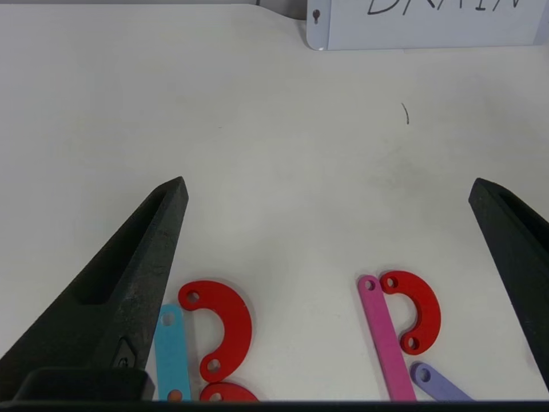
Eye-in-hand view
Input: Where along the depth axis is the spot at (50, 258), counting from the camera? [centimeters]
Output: Roughly 27.7 cm
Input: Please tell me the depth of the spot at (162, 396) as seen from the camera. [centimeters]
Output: Roughly 24.4 cm
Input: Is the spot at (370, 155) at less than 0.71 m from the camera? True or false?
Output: True
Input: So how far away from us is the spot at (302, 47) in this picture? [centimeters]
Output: Roughly 39.5 cm
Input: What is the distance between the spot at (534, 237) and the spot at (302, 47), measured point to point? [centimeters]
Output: Roughly 35.5 cm
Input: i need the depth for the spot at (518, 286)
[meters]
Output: Roughly 0.093 m
